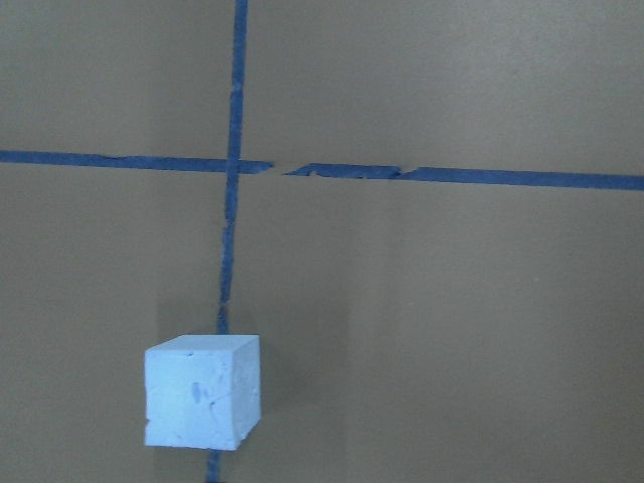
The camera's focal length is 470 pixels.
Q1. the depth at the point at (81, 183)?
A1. 14.6 inches

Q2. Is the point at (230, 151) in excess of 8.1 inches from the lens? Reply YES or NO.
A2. YES

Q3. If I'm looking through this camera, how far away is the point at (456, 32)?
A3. 13.3 inches

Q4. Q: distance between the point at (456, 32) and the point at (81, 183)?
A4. 12.2 inches

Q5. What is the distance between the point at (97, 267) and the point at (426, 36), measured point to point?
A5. 12.1 inches

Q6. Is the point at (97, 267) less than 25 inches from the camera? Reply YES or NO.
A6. YES

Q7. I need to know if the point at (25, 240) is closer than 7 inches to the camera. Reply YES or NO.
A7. NO

